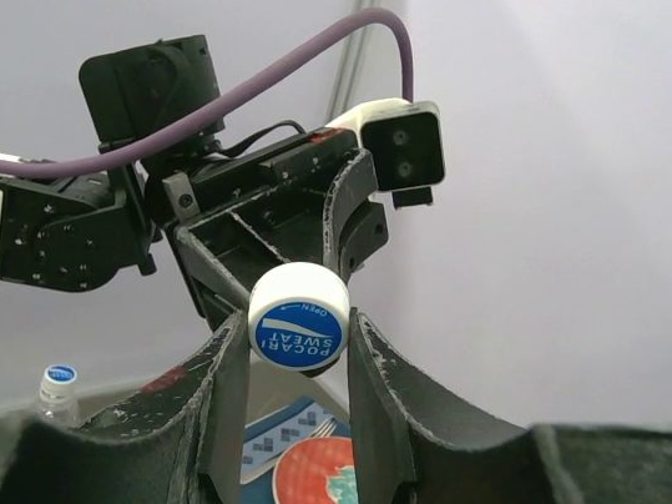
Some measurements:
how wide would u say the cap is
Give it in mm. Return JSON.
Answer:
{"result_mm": 28}
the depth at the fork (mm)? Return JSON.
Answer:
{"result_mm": 824}
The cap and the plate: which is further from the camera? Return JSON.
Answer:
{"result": "plate"}
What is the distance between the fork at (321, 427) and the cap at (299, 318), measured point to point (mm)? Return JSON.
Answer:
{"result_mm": 742}
